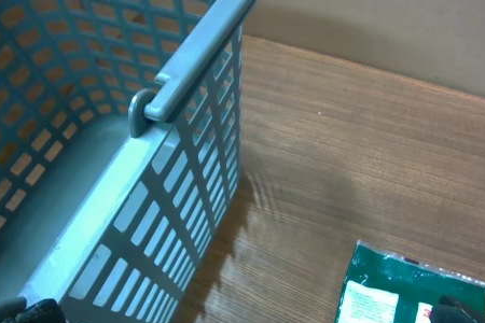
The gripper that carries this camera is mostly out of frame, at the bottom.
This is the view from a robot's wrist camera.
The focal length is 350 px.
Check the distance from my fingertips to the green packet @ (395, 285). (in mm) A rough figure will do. around 310 millimetres
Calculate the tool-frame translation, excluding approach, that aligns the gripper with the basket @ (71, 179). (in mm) left by 223 millimetres, then down by 102 millimetres
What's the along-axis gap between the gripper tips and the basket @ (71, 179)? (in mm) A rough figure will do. around 329 millimetres
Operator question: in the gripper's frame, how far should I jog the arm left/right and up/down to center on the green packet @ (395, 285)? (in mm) right by 150 millimetres, then down by 170 millimetres
